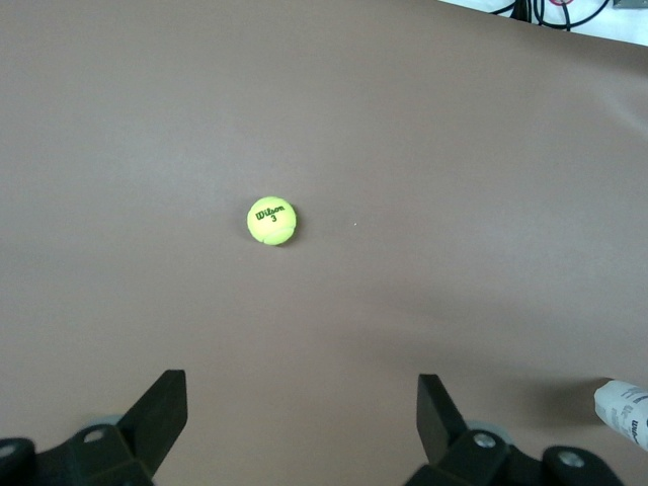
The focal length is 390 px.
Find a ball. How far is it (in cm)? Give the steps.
Location: (270, 217)
Edge pixels: (254, 203), (289, 238)
Apparent size = √((289 - 254)² + (238 - 203)²) = 49 px
Real size ≈ 6.7 cm
Distance from the camera = focal length · real size / apparent size = 390 · 6.7 / 49 = 53.3 cm
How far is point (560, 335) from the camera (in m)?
0.61
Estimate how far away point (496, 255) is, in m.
0.60
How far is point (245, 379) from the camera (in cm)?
60.9
